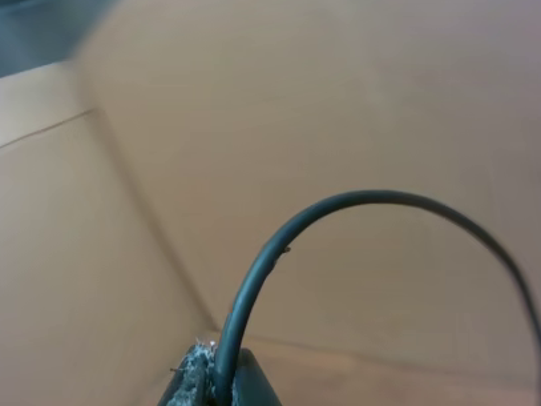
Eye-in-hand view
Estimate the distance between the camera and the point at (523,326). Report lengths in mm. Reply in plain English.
The point at (523,326) has a depth from the camera of 563 millimetres.
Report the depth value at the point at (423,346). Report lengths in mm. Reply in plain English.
The depth of the point at (423,346) is 685 millimetres.
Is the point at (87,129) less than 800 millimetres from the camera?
no
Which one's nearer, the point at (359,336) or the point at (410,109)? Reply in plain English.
The nearer to the camera, of the point at (359,336) and the point at (410,109), is the point at (410,109).
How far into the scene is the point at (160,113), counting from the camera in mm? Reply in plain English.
From the lens, the point at (160,113) is about 812 millimetres away.
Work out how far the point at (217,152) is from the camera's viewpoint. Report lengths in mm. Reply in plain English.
The camera depth at the point at (217,152) is 760 millimetres.
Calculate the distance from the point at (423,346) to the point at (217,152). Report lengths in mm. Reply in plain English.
Taking depth into account, the point at (423,346) and the point at (217,152) are 459 millimetres apart.
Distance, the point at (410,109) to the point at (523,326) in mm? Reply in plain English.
From the point at (410,109) to the point at (523,326) it is 307 millimetres.
